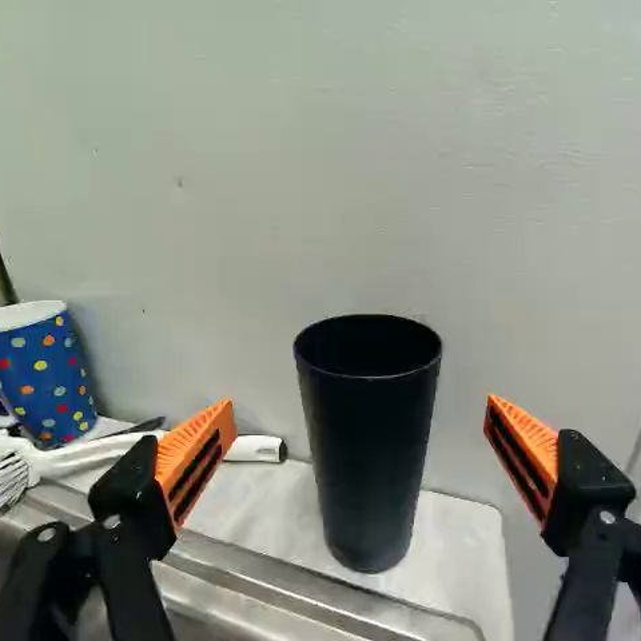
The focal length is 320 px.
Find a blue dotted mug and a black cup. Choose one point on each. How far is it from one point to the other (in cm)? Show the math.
Blue dotted mug: at (22, 346), depth ≈ 28.7 cm
Black cup: at (366, 366), depth ≈ 22.9 cm
Difference across the image ≈ 31.8 cm
Depth difference = 28.7 - 22.9 = 5.8 cm
Total distance = √(difference across the image² + depth difference²) = √(31.8² + 5.8²) = 32.3 cm
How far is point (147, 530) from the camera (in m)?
0.110
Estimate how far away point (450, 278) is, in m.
0.217
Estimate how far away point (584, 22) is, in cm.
15.2
